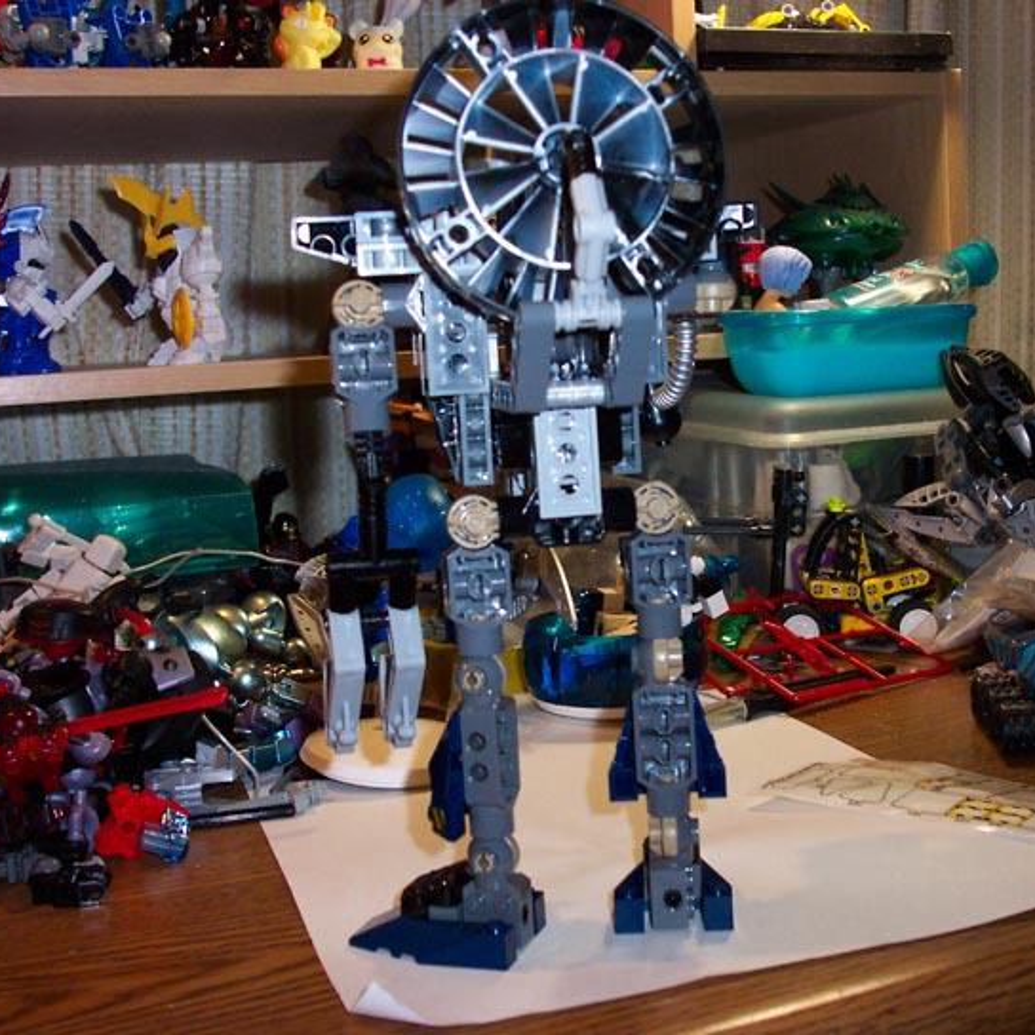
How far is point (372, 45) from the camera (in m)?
0.887
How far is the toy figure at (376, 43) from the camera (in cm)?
90.0
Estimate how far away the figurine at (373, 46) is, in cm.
90.0
